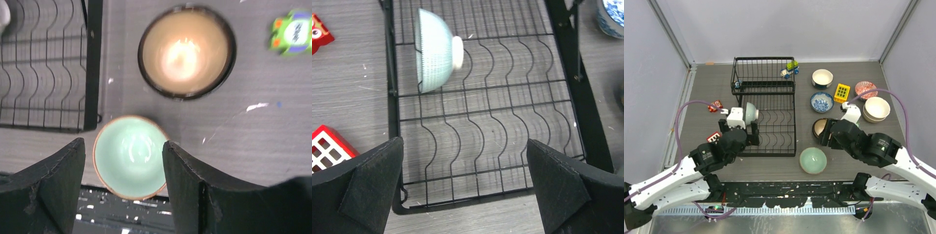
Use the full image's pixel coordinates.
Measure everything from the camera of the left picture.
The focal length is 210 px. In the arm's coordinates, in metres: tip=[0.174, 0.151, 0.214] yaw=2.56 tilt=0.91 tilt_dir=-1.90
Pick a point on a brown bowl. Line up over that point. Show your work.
Brown bowl: at (186, 51)
Spot straight below the gripper: (158, 132)
Offset right in the picture ≈ 0.038 m
Offset up in the picture ≈ 0.117 m
Picture right, in the arm's axes = (cos(yaw), sin(yaw)) = (cos(2.56), sin(2.56)) = (-0.836, 0.549)
Picture up, in the arm's axes = (-sin(yaw), cos(yaw)) = (-0.549, -0.836)
Move = offset right × picture right + offset up × picture up = 0.038 × (-0.836, 0.549) + 0.117 × (-0.549, -0.836) = (-0.096, -0.077) m
New position = tip + move = (0.174, 0.151) + (-0.096, -0.077) = (0.078, 0.074) m
Distance to move = √((-0.096)² + (-0.077)²) = 0.123 m
Lined up before the move (within 0.02 m)? 0.123 ≥ 0.02, so no
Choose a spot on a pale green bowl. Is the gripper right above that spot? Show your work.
Pale green bowl: at (131, 156)
Spot straight below the gripper: (158, 132)
Offset right in the picture ≈ -0.048 m
Offset up in the picture ≈ -0.041 m
Picture right, in the arm's axes = (cos(yaw), sin(yaw)) = (cos(2.56), sin(2.56)) = (-0.836, 0.549)
Picture up, in the arm's axes = (-sin(yaw), cos(yaw)) = (-0.549, -0.836)
Move = offset right × picture right + offset up × picture up = -0.048 × (-0.836, 0.549) + (-0.041) × (-0.549, -0.836) = (0.063, 0.008) m
New position = tip + move = (0.174, 0.151) + (0.063, 0.008) = (0.237, 0.159) m
Distance to move = √(0.063² + 0.008²) = 0.064 m
Lined up (within 0.02 m)? 0.064 ≥ 0.02, so no
